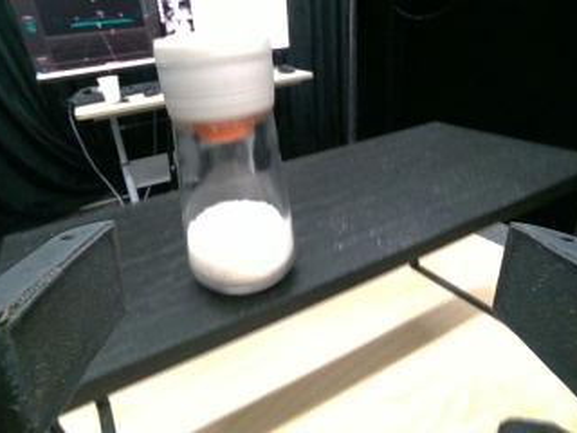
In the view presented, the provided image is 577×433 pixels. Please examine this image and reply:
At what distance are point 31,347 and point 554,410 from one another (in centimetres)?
46.8

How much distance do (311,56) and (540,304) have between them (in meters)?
2.56

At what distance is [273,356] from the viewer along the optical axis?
0.47 metres

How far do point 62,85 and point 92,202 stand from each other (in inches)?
25.84

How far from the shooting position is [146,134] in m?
2.02

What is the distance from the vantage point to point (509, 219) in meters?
0.31

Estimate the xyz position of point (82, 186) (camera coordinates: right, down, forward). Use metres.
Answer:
(-1.123, -0.162, 2.078)

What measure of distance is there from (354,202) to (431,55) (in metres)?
1.26

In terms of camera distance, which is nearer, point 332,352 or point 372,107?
point 332,352

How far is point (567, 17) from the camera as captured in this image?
3.264ft

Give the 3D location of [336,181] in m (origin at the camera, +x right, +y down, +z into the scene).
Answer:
(0.044, -0.033, 0.364)

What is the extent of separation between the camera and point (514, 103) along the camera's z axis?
1.16 meters

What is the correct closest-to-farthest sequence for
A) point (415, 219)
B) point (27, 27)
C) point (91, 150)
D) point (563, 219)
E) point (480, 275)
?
point (415, 219) < point (480, 275) < point (563, 219) < point (27, 27) < point (91, 150)

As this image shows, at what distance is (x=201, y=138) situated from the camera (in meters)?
0.18

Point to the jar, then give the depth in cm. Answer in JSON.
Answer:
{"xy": [235, 179], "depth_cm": 19.2}

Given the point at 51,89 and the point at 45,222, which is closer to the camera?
the point at 51,89

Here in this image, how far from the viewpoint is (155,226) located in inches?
12.28

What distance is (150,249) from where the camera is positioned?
0.910 ft
